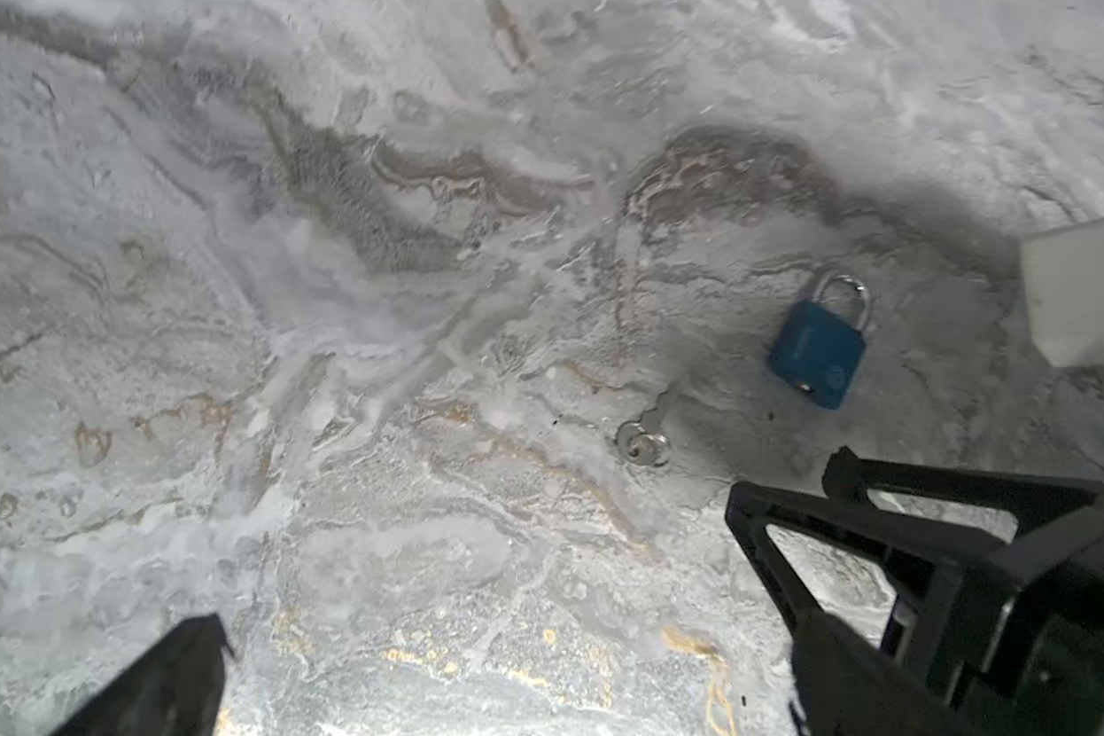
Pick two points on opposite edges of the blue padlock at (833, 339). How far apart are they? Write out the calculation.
Physical size ≈ 3.8 cm
Opposite edges: (788, 317), (862, 354)
Apparent size = √((862 - 788)² + (354 - 317)²) = 83 px
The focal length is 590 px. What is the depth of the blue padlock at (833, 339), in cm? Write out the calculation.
Distance = focal length × physical size / apparent size = 590 × 3.8 / 83 = 27.0 cm
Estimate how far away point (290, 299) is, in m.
0.25
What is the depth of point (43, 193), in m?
0.24
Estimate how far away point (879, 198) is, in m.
0.31
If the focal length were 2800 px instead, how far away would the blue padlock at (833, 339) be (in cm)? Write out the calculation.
Distance = focal length × physical size / apparent size = 2800 × 3.8 / 83 = 128.2 cm
